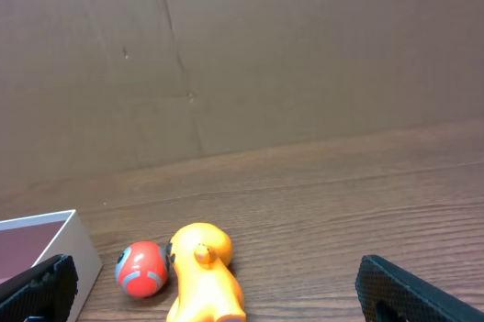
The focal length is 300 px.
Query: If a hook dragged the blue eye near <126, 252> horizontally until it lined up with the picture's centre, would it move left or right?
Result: right
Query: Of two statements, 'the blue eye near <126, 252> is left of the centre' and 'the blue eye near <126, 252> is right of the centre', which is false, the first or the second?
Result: the second
